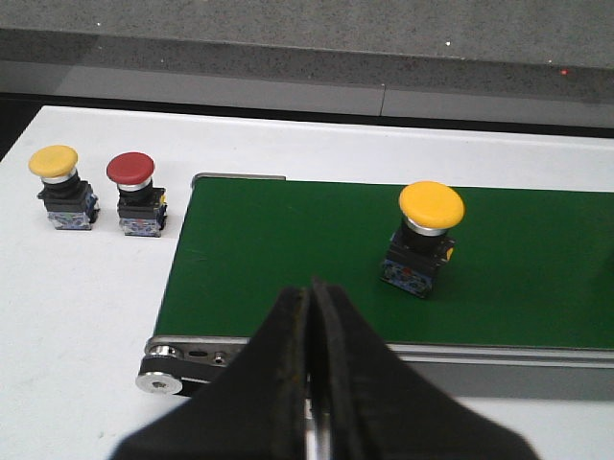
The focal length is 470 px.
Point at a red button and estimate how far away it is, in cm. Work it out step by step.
Pixel: (130, 168)
Endpoints: (106, 168), (153, 168)
Span in the image = 153 − 106 = 47 px
Actual span ≈ 3.8 cm
Depth = focal length × actual span ÷ span in the image = 470 × 3.8 ÷ 47 = 38.0 cm
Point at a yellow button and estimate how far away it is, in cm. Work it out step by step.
Pixel: (434, 206)
Endpoints: (400, 205), (463, 205)
Span in the image = 463 − 400 = 63 px
Actual span ≈ 3.8 cm
Depth = focal length × actual span ÷ span in the image = 470 × 3.8 ÷ 63 = 28.3 cm
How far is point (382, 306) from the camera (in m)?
0.319
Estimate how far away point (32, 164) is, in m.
0.394
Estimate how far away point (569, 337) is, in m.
0.308
